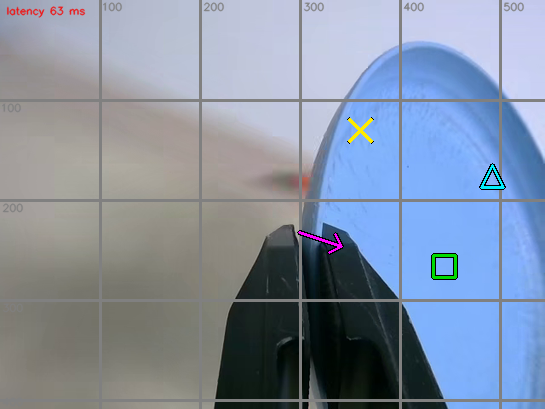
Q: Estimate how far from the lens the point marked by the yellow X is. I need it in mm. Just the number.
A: 130
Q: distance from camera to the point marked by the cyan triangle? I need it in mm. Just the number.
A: 192
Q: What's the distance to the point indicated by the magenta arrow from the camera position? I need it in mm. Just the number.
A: 78
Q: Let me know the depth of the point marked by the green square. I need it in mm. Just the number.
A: 152
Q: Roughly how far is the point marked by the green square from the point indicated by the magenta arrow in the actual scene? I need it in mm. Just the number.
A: 98
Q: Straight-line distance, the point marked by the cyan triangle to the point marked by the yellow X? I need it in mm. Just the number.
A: 112
